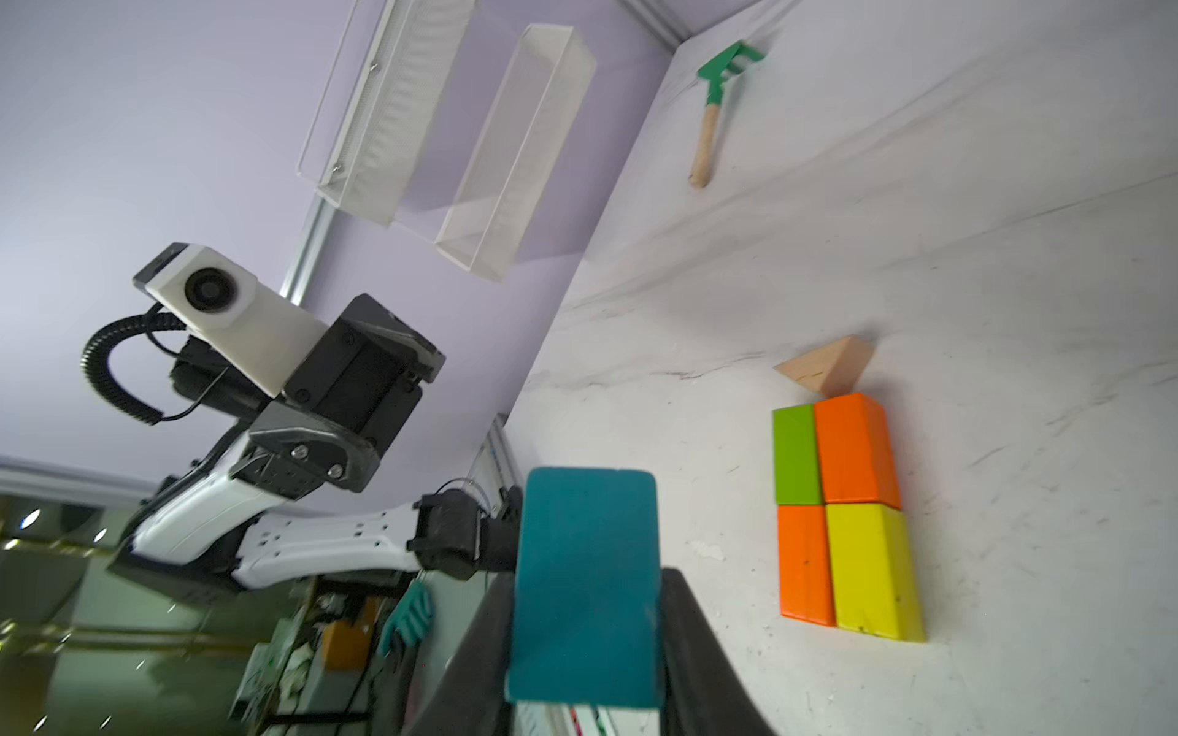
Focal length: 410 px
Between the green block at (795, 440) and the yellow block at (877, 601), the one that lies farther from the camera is the green block.
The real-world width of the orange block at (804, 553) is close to 3 centimeters.
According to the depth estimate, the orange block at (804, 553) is 25 centimeters from the camera.
